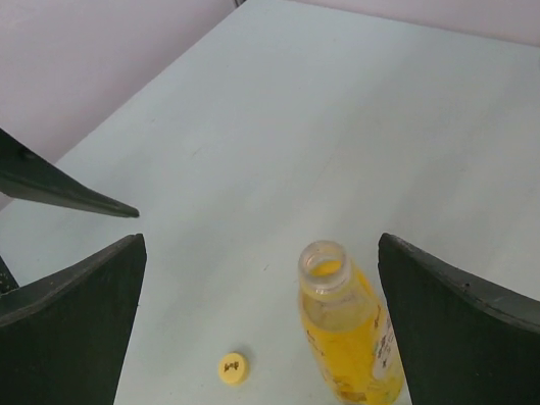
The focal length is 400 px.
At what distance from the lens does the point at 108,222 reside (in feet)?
1.91

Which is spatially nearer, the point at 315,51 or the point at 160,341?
the point at 160,341

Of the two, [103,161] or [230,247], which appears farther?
[103,161]

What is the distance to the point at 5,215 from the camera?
0.67m

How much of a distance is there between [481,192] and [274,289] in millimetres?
253

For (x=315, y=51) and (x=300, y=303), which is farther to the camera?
(x=315, y=51)

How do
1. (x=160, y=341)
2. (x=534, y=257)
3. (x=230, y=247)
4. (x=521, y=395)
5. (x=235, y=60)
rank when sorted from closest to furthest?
(x=521, y=395) < (x=534, y=257) < (x=160, y=341) < (x=230, y=247) < (x=235, y=60)

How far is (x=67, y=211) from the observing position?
62.2cm

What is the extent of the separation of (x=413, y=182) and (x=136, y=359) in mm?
379

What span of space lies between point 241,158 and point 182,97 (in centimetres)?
21.5

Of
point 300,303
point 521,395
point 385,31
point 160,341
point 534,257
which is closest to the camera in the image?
point 521,395

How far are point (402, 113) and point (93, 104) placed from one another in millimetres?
574

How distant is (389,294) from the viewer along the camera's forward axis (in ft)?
0.45

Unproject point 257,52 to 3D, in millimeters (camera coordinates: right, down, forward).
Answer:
(-23, -274, 723)

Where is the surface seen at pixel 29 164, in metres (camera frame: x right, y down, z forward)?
(-0.119, -0.019, 0.193)

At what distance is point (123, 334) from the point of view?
0.13m

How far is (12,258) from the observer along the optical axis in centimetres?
59.9

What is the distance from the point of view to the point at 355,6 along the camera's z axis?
0.70 meters

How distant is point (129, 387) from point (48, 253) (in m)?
0.26

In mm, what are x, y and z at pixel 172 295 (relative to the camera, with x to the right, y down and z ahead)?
(-118, 112, 479)

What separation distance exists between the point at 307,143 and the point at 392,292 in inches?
17.23

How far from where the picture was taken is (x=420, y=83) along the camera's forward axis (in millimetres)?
561

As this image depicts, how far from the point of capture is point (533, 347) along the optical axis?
0.209ft
